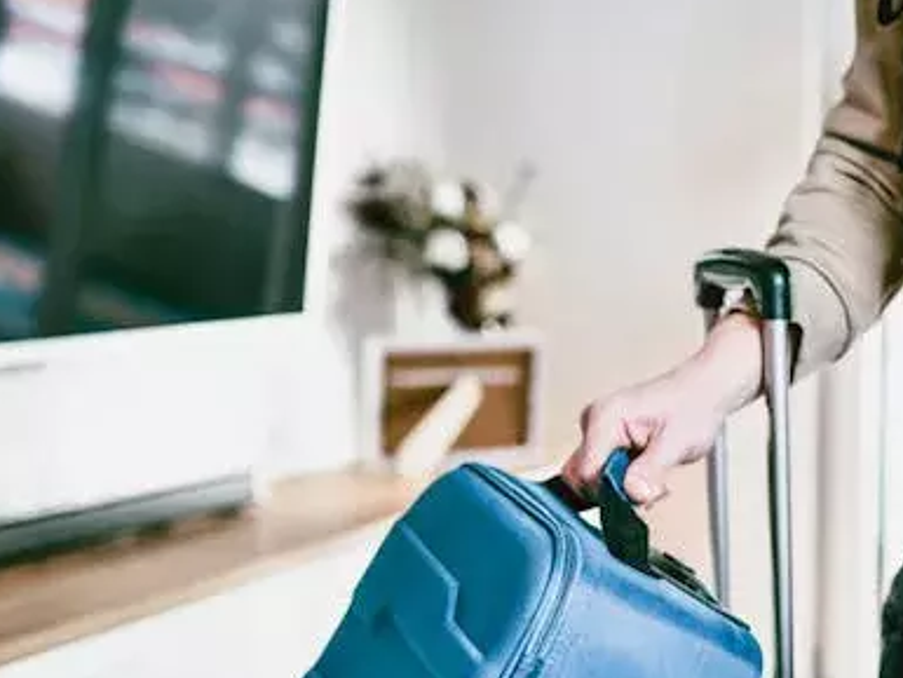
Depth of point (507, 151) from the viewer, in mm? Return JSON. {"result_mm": 4080}
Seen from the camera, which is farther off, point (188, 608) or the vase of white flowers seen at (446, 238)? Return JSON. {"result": "vase of white flowers seen at (446, 238)"}
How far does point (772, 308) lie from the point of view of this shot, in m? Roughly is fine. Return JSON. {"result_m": 1.70}
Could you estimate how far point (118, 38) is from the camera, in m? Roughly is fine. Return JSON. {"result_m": 2.69}
